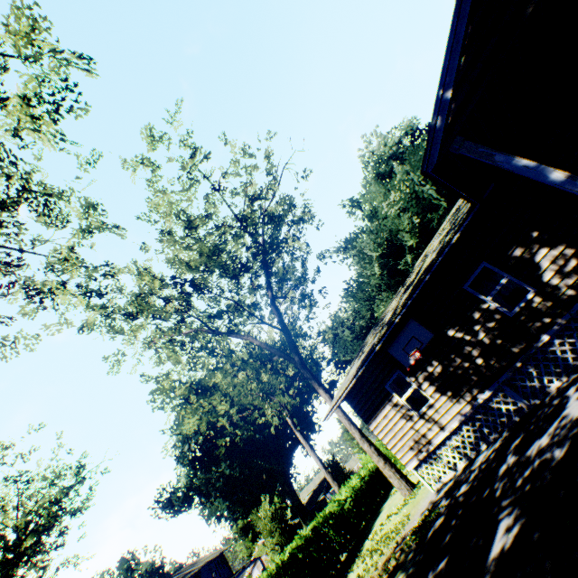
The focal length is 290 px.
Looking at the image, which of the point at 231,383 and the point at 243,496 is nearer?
the point at 231,383

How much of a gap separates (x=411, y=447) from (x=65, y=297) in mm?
18163

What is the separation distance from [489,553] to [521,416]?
571cm

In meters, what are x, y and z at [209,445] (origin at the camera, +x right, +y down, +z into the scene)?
(-10.68, 21.18, 39.06)

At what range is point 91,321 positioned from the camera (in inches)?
706

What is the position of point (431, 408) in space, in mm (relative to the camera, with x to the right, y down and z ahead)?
(5276, 4438, 10719)

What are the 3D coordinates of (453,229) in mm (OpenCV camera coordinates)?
(5177, -1858, 9078)

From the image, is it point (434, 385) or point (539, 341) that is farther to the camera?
point (434, 385)

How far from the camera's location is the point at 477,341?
31.3 feet

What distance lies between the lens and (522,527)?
4547mm

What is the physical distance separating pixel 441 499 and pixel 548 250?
8293 mm

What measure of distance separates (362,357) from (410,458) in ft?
13.8

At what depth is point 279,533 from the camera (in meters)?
17.9

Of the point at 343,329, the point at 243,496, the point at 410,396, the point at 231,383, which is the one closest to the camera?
the point at 410,396

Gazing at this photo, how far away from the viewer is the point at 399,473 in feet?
48.4

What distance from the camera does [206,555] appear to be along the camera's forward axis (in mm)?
42125

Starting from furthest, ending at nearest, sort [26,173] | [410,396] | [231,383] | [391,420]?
[231,383]
[410,396]
[391,420]
[26,173]

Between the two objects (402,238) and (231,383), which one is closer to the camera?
(231,383)

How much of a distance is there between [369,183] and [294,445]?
41.4m

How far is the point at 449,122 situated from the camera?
5.25 meters

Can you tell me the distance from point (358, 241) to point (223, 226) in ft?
75.7

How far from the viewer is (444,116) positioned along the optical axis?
4.84 meters

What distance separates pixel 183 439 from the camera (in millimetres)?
38156
